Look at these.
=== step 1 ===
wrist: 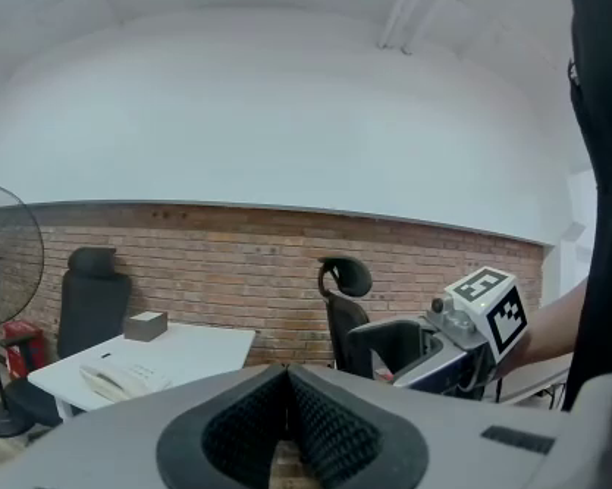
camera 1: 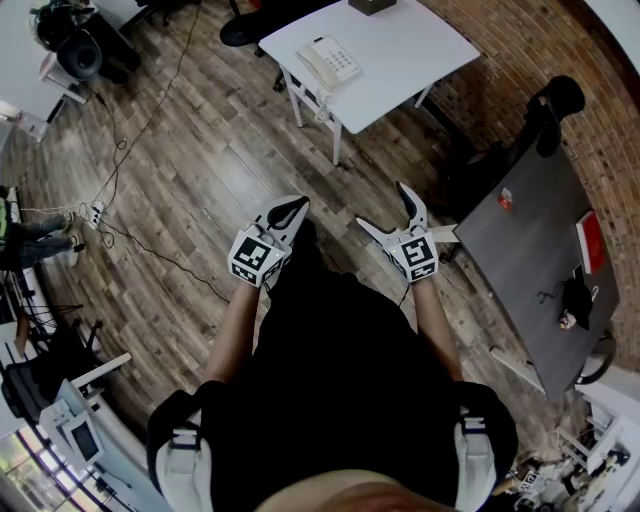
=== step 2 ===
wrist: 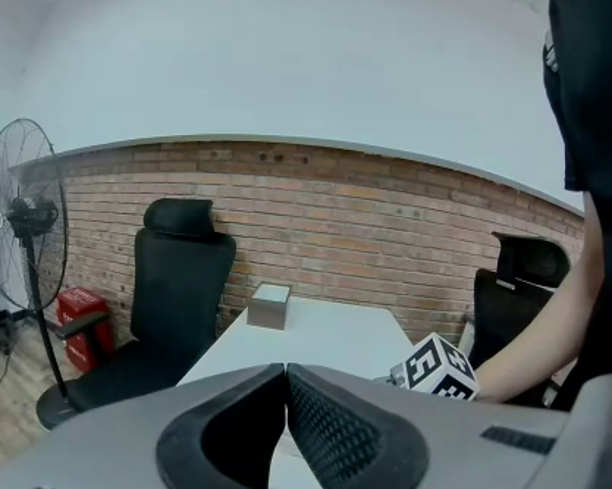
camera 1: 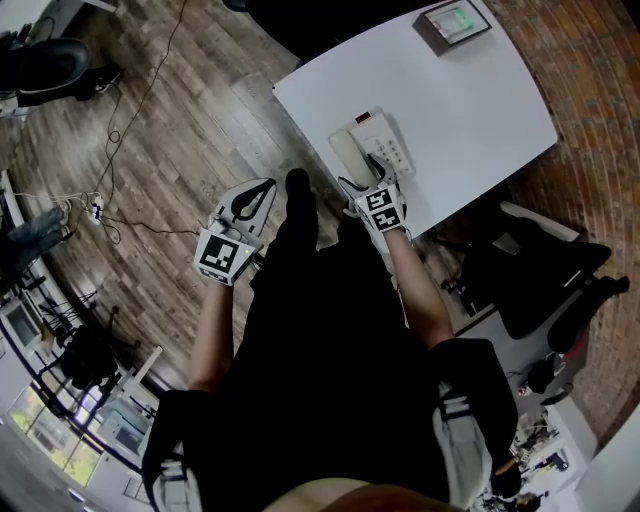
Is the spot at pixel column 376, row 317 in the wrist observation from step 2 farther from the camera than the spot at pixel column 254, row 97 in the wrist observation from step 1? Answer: No.
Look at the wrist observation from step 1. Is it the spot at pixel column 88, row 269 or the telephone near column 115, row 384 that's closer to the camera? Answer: The telephone near column 115, row 384.
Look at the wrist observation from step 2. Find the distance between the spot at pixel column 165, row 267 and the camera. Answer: 0.885 metres.
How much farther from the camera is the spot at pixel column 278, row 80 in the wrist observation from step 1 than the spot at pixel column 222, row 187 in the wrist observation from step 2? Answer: 0.204 metres.
